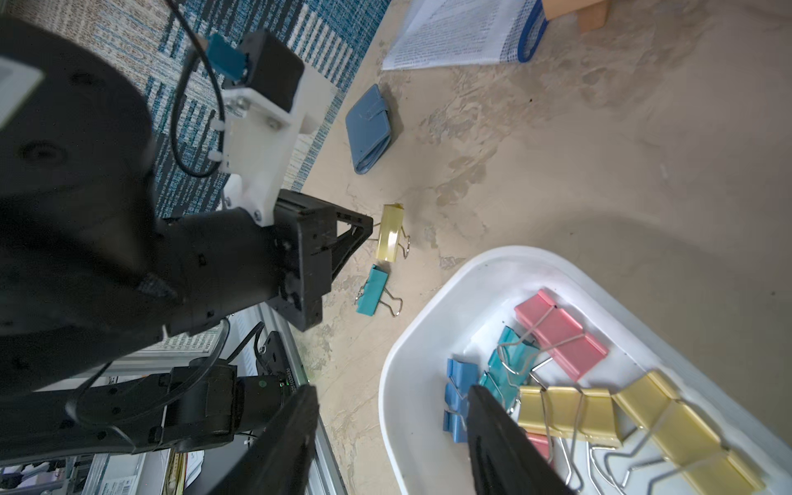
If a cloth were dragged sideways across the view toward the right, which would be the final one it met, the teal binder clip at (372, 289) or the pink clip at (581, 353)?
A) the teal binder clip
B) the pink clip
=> B)
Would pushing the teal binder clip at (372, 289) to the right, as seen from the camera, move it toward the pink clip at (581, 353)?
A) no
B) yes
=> B)
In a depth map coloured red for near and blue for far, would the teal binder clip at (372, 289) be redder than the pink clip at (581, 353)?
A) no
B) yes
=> A)
